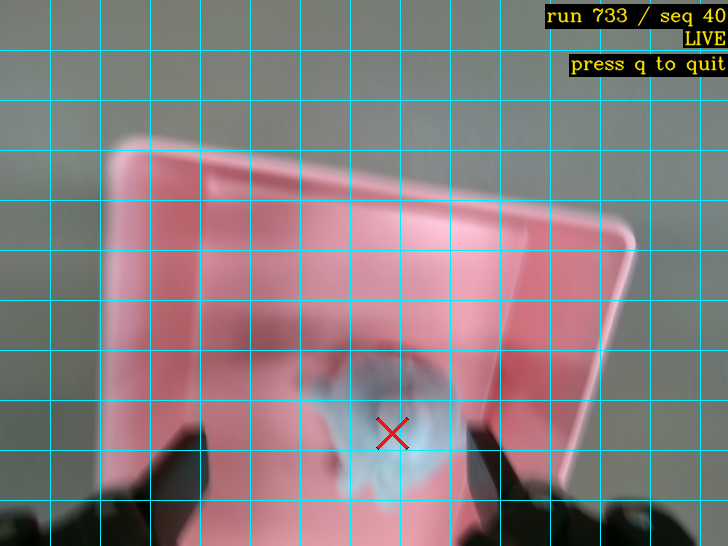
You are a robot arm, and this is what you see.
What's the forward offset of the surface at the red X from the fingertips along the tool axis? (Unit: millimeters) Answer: 88 mm
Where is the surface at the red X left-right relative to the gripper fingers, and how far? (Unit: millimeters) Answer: right: 27 mm
